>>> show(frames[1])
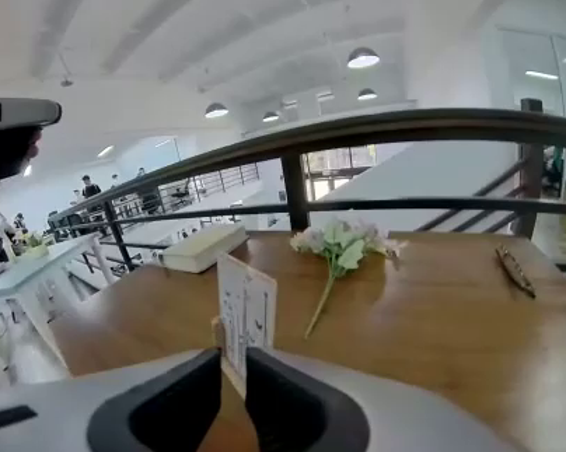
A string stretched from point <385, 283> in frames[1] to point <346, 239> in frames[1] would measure 106 mm.
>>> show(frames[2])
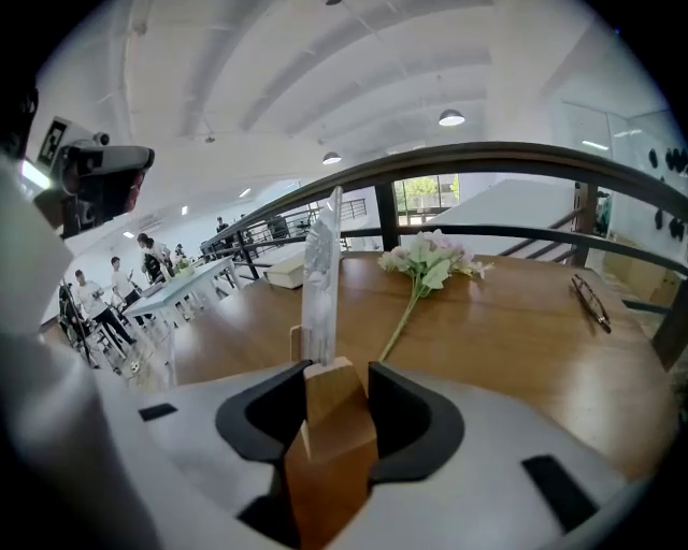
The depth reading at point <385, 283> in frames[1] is 335 mm.
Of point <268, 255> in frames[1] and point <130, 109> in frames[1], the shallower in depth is point <268, 255> in frames[1].
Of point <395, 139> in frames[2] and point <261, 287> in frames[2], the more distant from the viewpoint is point <395, 139> in frames[2].
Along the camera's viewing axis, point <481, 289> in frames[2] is 232 mm out.
